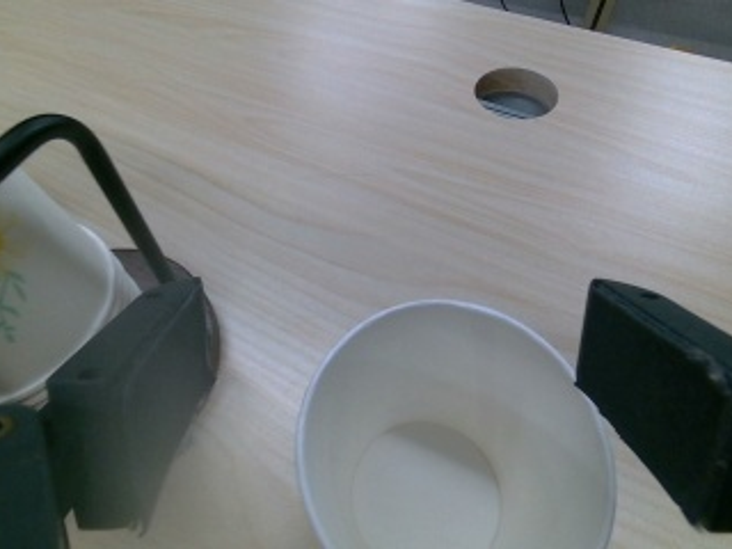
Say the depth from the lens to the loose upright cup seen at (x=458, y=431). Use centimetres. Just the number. 19.2
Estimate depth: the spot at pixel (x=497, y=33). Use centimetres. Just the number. 33.8
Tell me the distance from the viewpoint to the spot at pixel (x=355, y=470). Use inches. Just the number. 7.2
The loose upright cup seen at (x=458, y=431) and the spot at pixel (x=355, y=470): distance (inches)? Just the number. 1.7
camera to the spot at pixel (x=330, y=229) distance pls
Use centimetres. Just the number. 24.8
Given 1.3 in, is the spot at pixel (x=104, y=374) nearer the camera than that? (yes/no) No.
